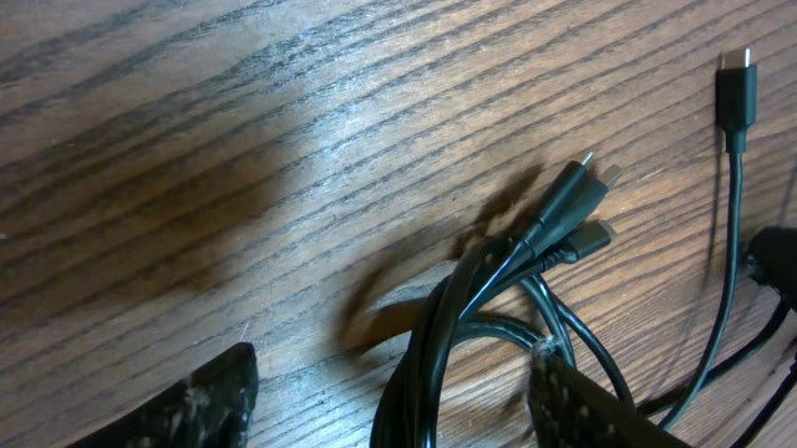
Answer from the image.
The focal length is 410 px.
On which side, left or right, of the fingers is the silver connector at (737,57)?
right
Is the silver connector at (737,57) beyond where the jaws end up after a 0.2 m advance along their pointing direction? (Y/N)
N.
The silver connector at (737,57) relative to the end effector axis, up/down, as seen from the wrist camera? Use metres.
0.06 up
